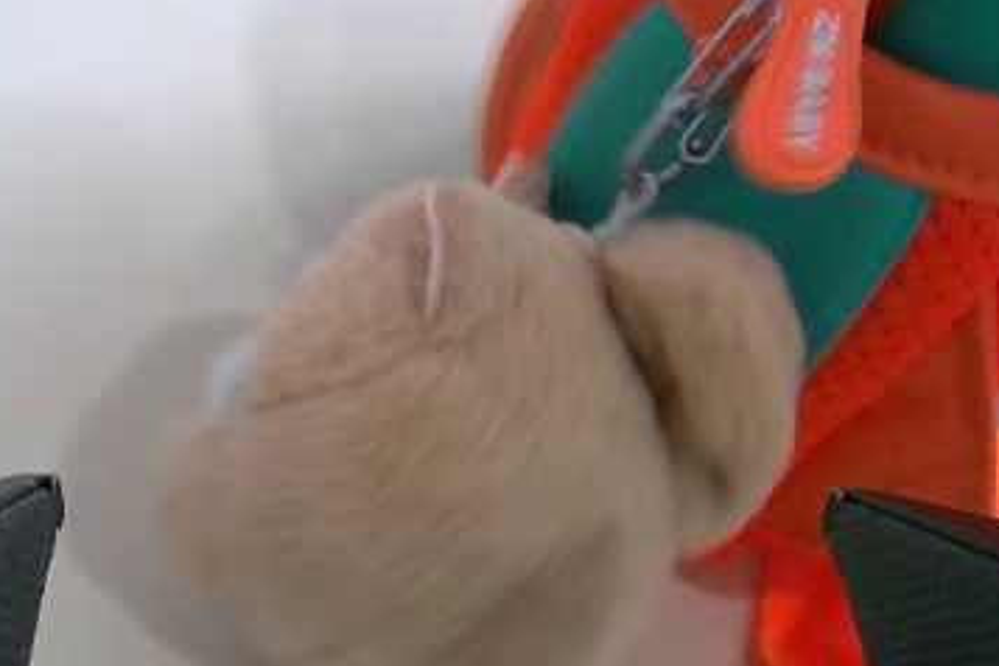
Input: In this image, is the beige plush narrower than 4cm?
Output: No.
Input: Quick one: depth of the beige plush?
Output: 12.1cm.
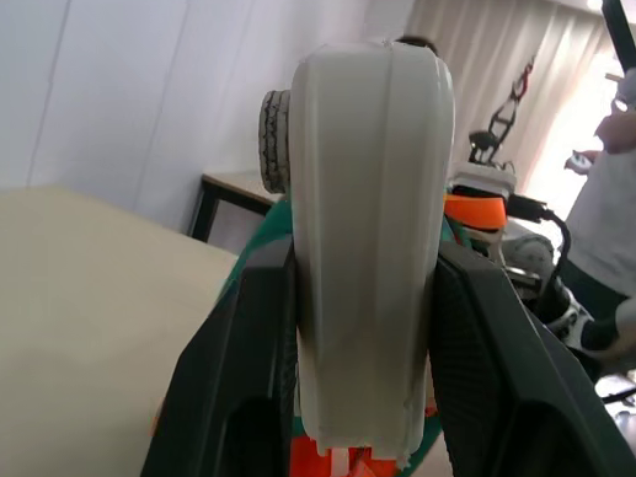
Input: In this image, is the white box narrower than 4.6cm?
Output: Yes.
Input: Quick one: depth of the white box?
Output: 8.1cm.
